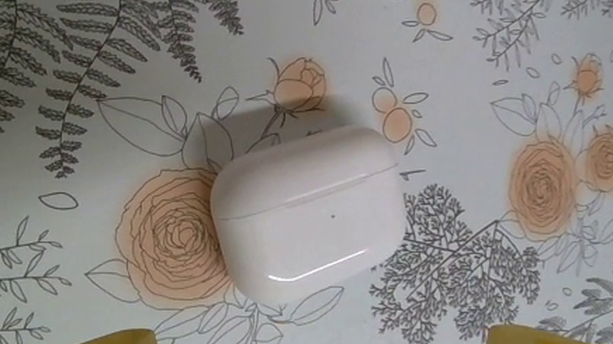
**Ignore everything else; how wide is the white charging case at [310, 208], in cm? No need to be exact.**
6

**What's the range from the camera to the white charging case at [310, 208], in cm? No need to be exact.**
15

